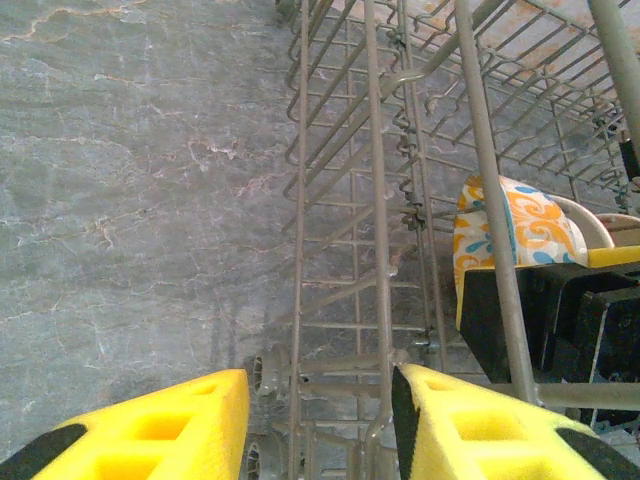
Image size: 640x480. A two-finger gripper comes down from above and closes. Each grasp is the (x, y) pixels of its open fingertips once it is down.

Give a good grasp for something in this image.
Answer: [[391, 112], [403, 180]]

